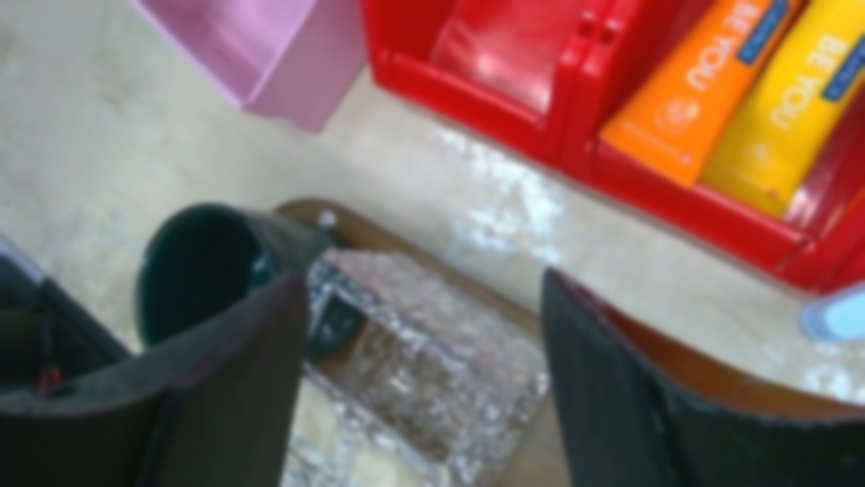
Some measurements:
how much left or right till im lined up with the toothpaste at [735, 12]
right: 0.134m
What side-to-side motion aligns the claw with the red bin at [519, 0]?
right: 0.053m
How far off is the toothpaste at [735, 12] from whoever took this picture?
~0.246m
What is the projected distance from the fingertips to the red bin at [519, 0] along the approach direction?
~0.222m
